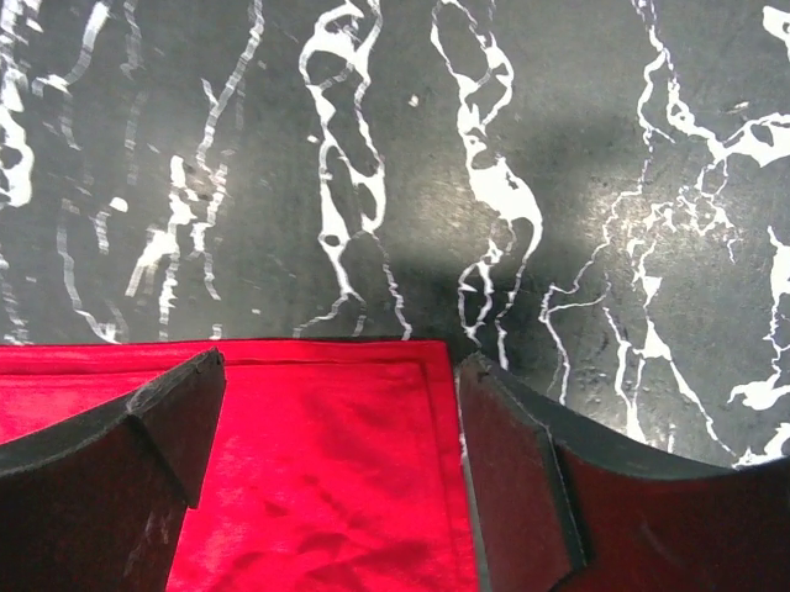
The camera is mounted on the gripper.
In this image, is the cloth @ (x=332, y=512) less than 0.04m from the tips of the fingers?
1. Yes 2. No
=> 2
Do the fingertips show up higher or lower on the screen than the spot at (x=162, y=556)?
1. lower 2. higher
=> 2
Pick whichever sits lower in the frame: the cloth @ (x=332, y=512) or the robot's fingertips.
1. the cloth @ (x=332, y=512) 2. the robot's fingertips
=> 1
